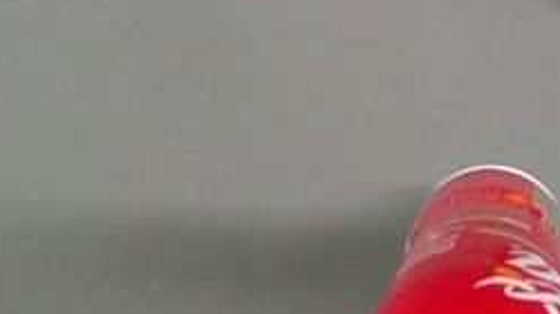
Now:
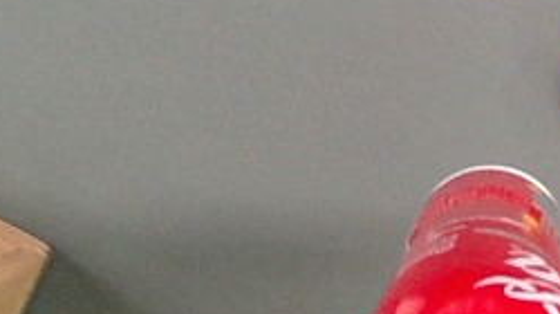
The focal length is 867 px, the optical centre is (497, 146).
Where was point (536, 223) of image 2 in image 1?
moved
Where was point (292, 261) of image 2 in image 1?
[126, 270]
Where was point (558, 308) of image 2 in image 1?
moved
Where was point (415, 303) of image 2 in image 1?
moved
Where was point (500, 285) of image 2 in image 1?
moved
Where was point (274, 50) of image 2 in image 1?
out of view
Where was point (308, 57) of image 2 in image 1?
out of view
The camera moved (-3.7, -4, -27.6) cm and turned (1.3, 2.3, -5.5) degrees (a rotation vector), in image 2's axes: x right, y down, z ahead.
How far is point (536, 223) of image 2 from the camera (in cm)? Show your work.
Same point in image 1: it moved, so can't triangulate
Depth by eye ~ 23.8 cm
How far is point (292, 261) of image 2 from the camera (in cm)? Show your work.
Same point in image 1: (126, 270)
Lens distortion: small
Corrected for the turn = (126, 270) rotated by (-1.3, -2.3, 5.5) degrees = (71, 254)
Parallax in x = 71 - 292 = -221 px
Pixels from centre = 71 - 497 = -426 px
Depth = (focal length * move right - pixels from centre * move ahead) / parallax = (867 * (-3.7) - (-426) * (-27.6)) / (-221) = (-3207.9 - 11757.6) / (-221) = -14965.5 / (-221) = 67.7 cm
